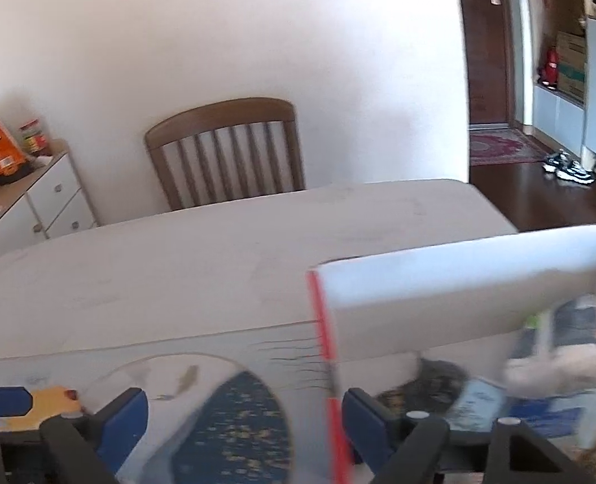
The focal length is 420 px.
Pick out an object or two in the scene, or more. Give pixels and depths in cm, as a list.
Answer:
- wooden chair [225, 155]: 126.5 cm
- pale blue carton [479, 397]: 27.7 cm
- red box [454, 296]: 33.6 cm

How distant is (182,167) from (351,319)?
1046mm

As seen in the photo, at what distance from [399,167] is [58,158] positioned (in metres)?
1.080

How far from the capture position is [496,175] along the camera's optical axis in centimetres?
227.6

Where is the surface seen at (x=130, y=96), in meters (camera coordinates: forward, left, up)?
(1.156, 0.491, 0.459)

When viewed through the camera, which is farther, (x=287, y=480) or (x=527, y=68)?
(x=527, y=68)

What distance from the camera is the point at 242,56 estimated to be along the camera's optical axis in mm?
1128

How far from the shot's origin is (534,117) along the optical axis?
2633 mm

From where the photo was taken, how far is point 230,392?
35.7cm

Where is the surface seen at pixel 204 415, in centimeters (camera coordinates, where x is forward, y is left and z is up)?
(33.9, 8.0, -15.1)

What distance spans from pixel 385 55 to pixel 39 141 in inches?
42.73

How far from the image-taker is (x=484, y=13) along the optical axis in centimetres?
244.3

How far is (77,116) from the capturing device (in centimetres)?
116.3

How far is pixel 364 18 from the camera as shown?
108.3 cm

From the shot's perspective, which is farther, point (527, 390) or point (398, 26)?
point (398, 26)

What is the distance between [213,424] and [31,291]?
417 millimetres

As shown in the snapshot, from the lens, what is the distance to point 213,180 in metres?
1.302

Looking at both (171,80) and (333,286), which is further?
(171,80)
